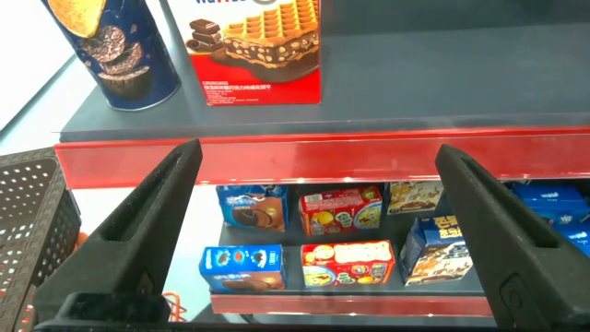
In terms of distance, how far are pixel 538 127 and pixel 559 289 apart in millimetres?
175

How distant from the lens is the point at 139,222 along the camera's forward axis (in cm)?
8.2

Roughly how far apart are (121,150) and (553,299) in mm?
233

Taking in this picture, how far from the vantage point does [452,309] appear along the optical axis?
467 mm

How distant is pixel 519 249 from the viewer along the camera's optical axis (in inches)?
2.99

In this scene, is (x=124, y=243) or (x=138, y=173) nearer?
(x=124, y=243)

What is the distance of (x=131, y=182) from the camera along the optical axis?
222mm

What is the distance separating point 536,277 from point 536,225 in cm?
1.7

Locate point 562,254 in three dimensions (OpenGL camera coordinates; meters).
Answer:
(0.066, -0.021, -0.073)

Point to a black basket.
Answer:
(33, 212)

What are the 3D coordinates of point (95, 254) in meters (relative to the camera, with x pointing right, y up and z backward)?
(-0.047, -0.020, -0.070)

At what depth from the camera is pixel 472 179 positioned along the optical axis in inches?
3.93

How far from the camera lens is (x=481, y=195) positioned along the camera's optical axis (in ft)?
0.307

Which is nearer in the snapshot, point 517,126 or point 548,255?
point 548,255

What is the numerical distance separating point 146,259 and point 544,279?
0.096m

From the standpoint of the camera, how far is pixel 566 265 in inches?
2.76

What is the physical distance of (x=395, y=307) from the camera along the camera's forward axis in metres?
0.466

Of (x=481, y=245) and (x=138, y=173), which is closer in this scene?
(x=481, y=245)
